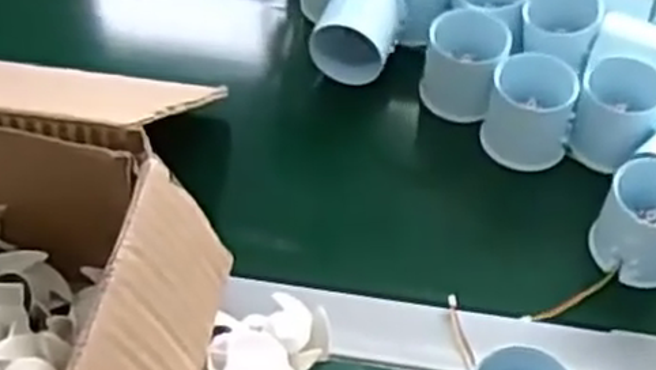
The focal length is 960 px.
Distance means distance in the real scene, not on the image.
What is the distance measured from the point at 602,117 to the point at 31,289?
344mm

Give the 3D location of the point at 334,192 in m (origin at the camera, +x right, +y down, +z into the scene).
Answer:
(0.006, 0.008, 0.967)

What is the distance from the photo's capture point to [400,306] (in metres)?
0.515

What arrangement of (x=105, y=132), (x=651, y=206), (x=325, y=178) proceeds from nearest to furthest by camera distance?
(x=105, y=132) → (x=651, y=206) → (x=325, y=178)

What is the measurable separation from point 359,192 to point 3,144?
20.54 inches

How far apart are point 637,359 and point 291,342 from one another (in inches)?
7.38

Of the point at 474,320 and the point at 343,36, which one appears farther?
the point at 343,36

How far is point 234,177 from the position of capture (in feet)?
3.065

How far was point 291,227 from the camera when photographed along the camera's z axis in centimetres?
95.3

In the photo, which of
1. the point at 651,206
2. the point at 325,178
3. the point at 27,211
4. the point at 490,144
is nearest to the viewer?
the point at 27,211

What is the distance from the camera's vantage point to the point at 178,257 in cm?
41.7

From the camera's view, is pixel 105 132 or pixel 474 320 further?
pixel 474 320

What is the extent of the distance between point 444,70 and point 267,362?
0.260 m

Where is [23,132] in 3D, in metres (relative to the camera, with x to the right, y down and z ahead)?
(-0.134, -0.023, 0.431)

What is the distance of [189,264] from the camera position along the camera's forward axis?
16.73 inches

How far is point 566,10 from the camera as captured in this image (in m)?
0.626

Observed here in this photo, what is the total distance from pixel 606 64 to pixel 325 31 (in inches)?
7.22

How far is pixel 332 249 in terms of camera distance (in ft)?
3.145

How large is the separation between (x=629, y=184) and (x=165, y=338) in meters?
0.286

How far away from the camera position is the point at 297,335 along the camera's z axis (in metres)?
0.497

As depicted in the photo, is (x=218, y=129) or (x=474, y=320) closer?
(x=474, y=320)

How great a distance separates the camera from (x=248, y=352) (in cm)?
44.6

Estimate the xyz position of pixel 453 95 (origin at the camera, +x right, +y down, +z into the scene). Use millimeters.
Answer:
(83, -59, 629)
